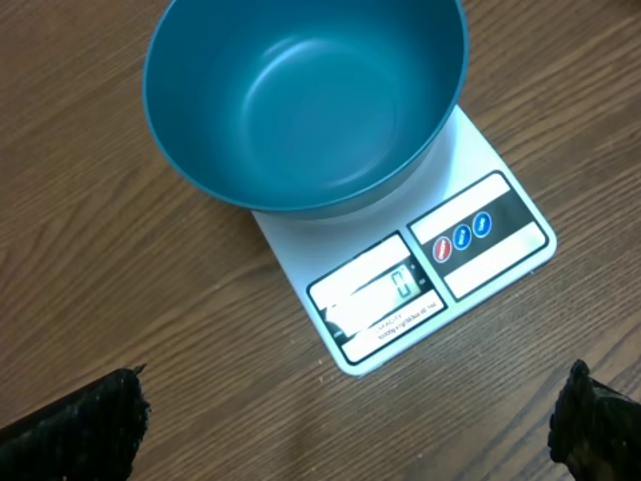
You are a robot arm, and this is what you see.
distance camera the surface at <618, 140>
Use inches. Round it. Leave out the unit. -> 11
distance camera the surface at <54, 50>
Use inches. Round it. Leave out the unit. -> 16
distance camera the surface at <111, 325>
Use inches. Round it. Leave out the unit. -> 12
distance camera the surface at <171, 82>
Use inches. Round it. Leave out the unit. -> 10
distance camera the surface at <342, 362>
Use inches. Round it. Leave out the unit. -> 10
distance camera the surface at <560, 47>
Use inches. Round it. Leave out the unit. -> 12
